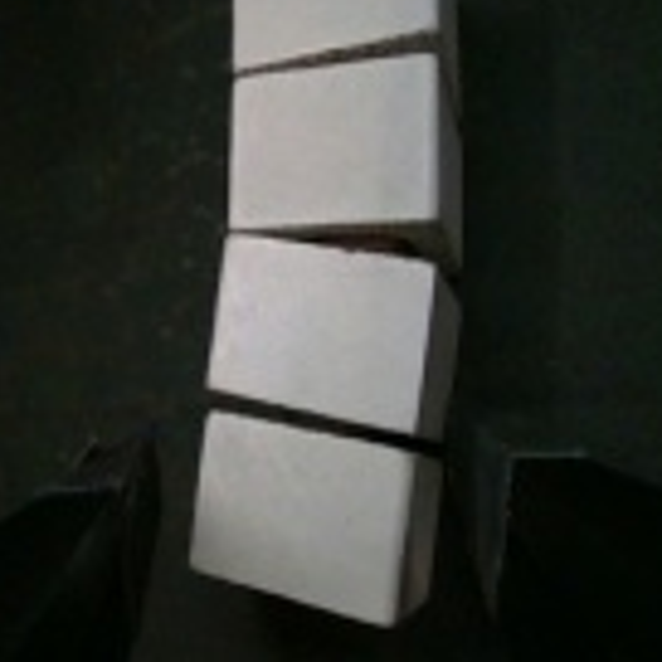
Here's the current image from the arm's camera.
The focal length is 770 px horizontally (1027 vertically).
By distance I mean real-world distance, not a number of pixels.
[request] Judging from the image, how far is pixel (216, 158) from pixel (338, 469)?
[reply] It comes to 7.1cm.
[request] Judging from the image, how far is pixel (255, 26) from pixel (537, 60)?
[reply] It comes to 5.6cm.
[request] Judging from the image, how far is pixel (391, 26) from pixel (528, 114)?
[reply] It comes to 3.9cm.
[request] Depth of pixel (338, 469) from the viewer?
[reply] 11.9cm, roughly.
